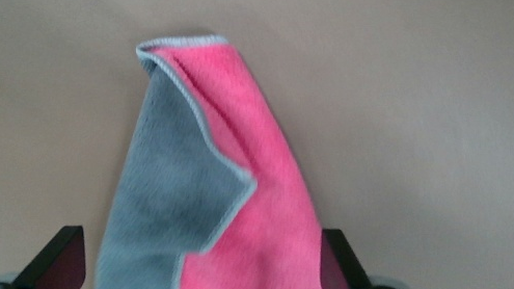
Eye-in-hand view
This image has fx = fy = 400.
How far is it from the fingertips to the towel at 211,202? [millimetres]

86 mm

